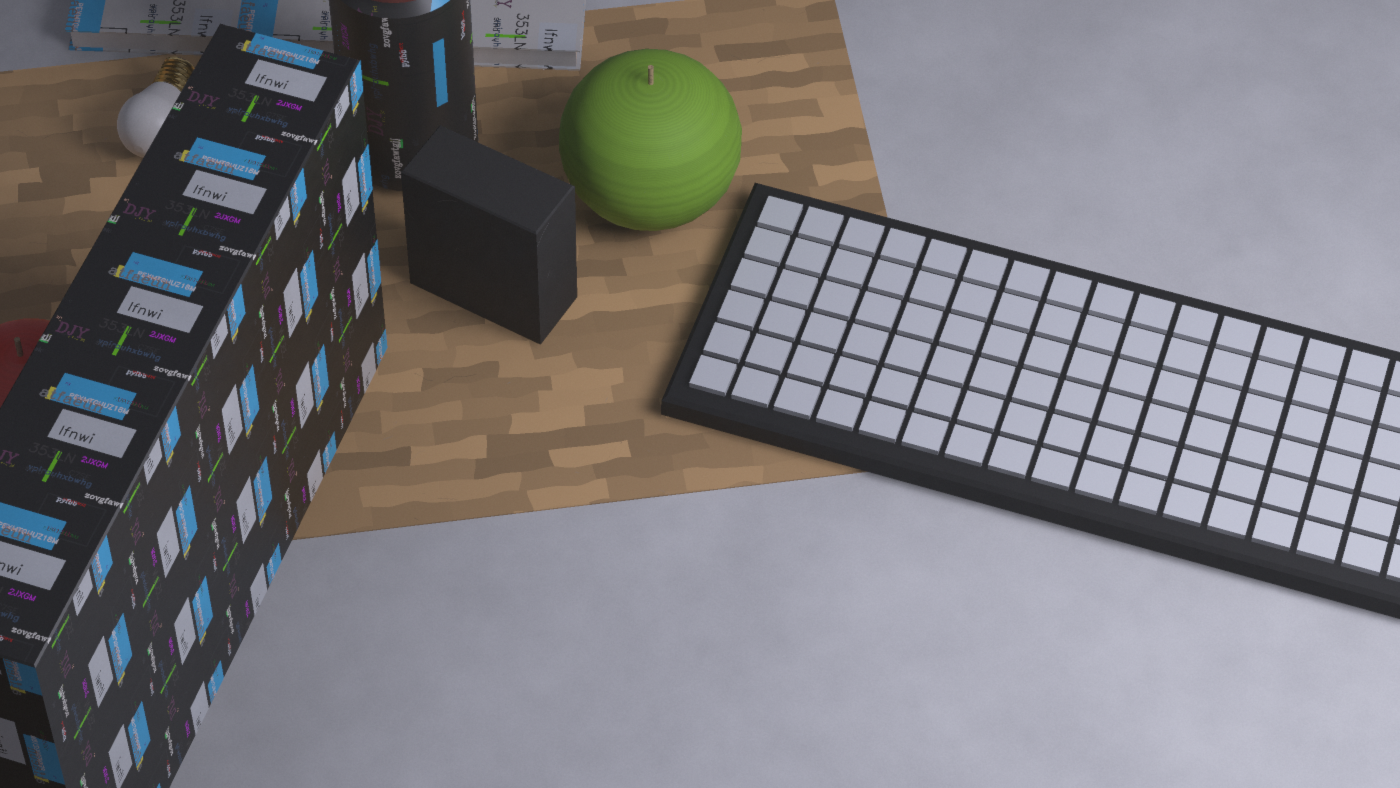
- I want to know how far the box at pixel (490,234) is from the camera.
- Estimated at 1.50 metres.
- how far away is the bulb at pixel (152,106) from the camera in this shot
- 1.58 metres or so.
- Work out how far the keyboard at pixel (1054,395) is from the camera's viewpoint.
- I'd say 1.51 metres.
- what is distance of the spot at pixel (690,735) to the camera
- It's roughly 1.42 metres from the lens.
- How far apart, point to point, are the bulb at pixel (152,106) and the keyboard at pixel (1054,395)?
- Roughly 0.42 metres.
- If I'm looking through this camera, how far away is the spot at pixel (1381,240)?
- Estimated at 1.58 metres.
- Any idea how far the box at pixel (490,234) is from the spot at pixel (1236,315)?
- I'd say 0.33 metres.
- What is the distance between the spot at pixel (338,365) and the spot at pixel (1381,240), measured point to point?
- Approximately 0.47 metres.
